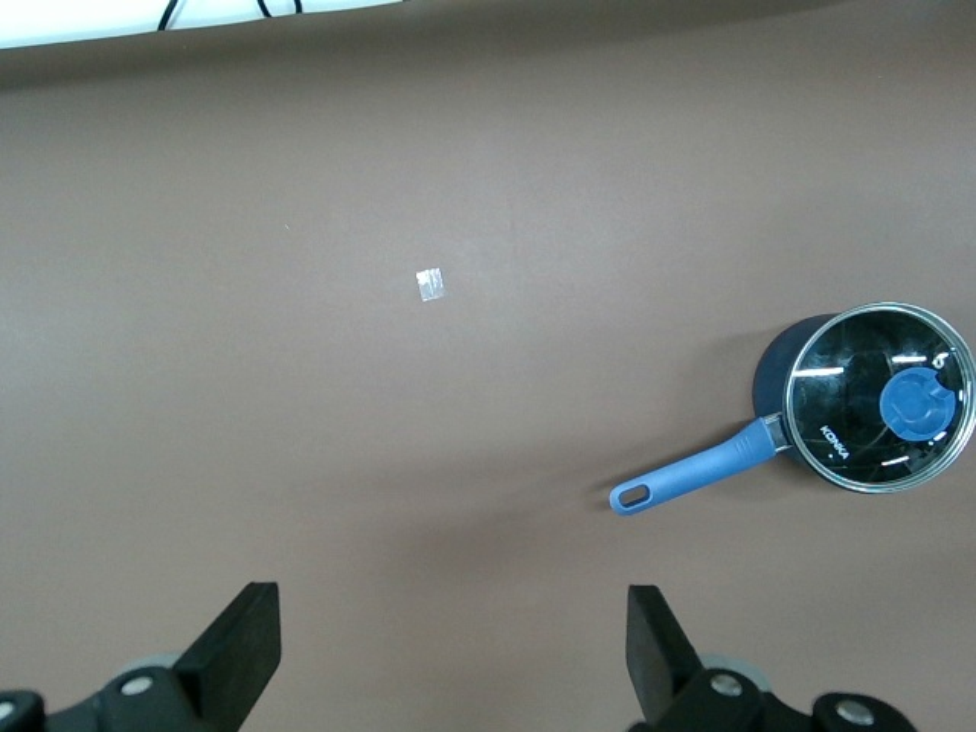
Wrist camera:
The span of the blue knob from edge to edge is 0.05 meters.
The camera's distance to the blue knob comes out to 0.48 meters.
